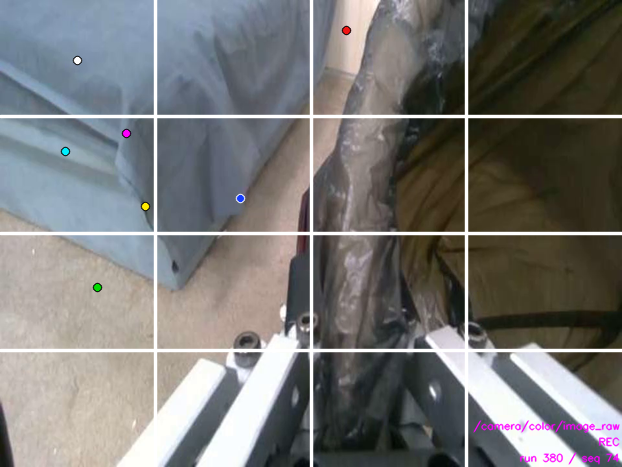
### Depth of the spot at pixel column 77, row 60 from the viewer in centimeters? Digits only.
27.7

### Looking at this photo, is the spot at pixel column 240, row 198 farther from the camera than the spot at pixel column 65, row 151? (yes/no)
Yes.

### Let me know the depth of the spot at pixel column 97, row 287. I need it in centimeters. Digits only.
47.8

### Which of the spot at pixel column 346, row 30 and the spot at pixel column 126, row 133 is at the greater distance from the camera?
spot at pixel column 346, row 30

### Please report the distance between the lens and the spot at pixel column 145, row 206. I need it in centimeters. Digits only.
29.3

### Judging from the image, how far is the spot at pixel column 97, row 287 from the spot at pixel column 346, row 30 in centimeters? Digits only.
82.0

